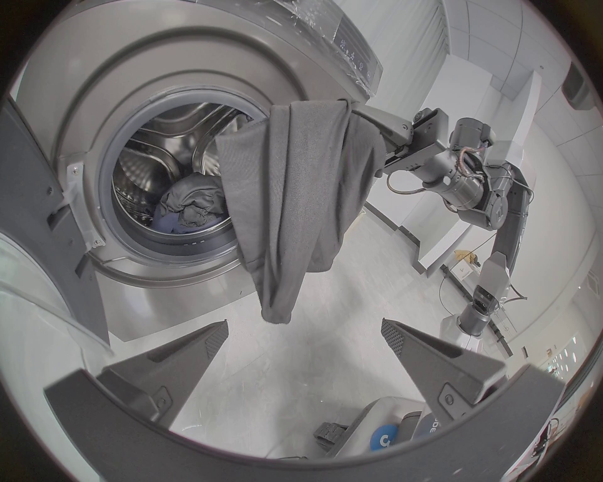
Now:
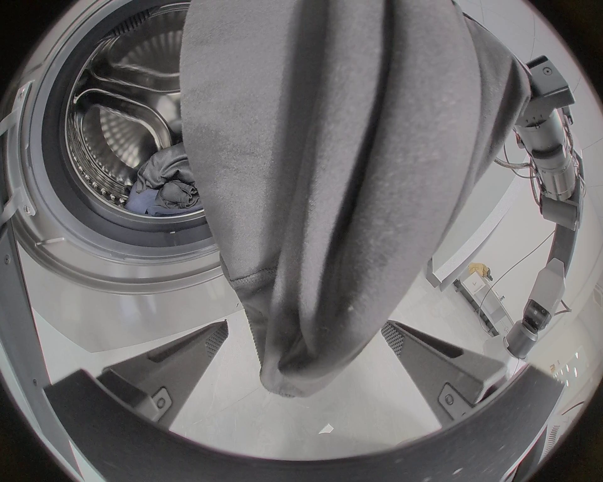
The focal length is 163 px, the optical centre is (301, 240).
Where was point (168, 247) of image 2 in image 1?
[196, 254]
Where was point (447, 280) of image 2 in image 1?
[432, 267]
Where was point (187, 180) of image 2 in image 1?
[200, 206]
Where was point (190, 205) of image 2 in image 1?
[204, 223]
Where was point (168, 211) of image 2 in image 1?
[189, 229]
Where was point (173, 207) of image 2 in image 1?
[192, 225]
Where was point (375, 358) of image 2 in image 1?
[358, 336]
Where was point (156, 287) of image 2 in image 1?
[186, 281]
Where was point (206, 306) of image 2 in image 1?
[218, 294]
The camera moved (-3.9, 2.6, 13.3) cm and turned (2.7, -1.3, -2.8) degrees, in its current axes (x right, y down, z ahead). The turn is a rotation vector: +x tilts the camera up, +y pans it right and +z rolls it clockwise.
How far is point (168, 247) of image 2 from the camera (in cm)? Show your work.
Match in image 1: (196, 254)
Lens distortion: too large to triangulate
Depth by eye ≈ 18.7 cm
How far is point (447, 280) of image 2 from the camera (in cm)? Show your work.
Match in image 1: (432, 267)
Lens distortion: too large to triangulate
Depth by eye ≈ 128.7 cm
